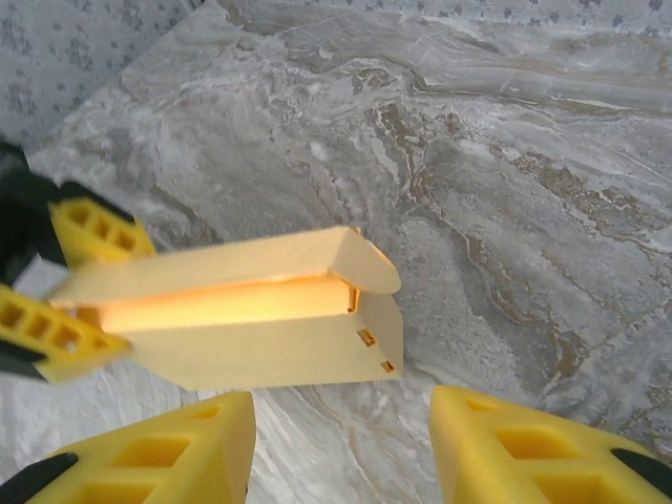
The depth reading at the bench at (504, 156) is 36.3 centimetres.
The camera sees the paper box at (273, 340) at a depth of 18.5 centimetres.
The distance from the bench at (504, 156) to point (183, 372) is 31.1 centimetres.
